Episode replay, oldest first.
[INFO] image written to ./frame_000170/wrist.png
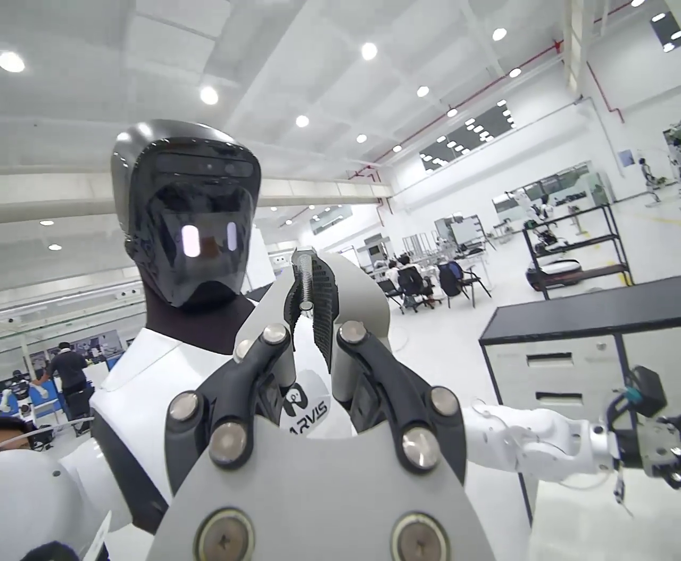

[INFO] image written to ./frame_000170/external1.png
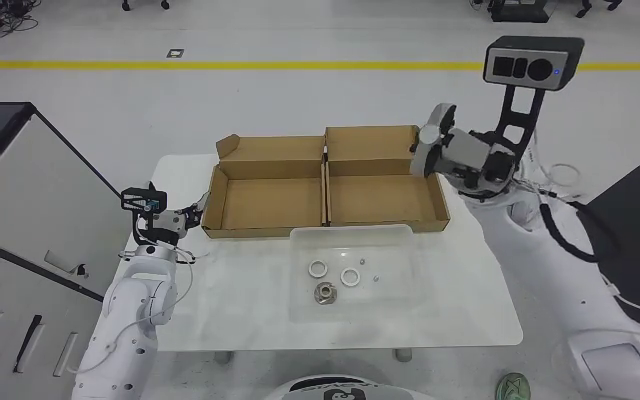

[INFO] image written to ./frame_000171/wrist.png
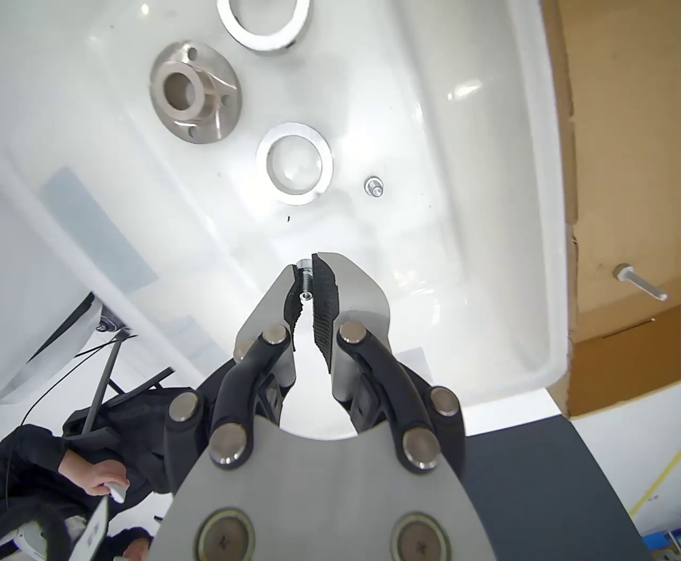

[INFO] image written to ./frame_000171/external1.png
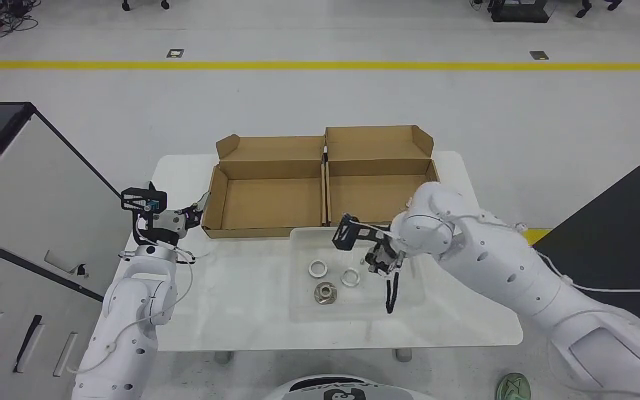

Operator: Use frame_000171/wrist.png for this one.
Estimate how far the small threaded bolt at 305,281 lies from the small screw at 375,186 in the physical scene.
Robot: Around 0.09 metres.
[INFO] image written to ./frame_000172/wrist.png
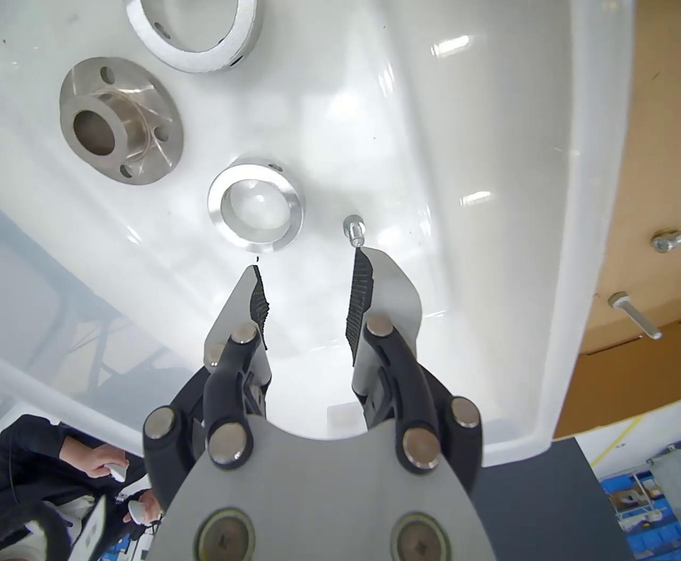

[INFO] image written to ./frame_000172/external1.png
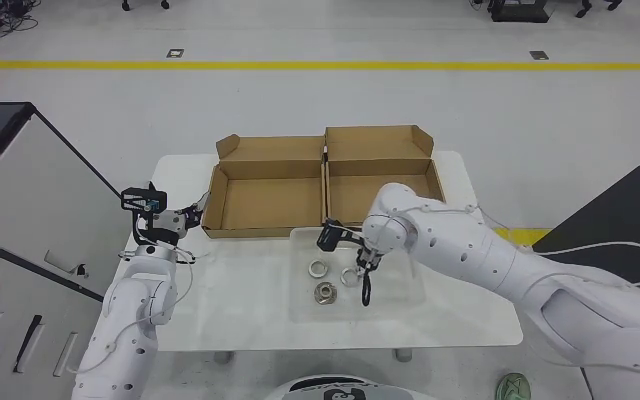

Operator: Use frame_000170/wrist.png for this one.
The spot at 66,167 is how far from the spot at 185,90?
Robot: roughly 2.05 metres
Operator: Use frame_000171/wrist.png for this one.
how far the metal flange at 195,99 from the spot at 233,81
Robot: About 0.03 metres.
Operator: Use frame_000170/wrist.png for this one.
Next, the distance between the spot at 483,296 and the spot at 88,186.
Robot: Close to 6.36 metres.
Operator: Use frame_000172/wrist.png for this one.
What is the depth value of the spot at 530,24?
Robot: About 0.09 metres.
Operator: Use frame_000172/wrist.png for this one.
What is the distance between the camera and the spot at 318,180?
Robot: It's 0.14 metres away.
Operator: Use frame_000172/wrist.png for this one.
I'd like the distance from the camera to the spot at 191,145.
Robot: Close to 0.13 metres.
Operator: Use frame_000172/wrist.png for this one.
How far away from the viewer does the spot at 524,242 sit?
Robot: I'd estimate 0.15 metres.
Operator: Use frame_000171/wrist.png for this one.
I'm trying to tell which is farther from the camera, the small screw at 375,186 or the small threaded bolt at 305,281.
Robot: The small screw sits farther back.
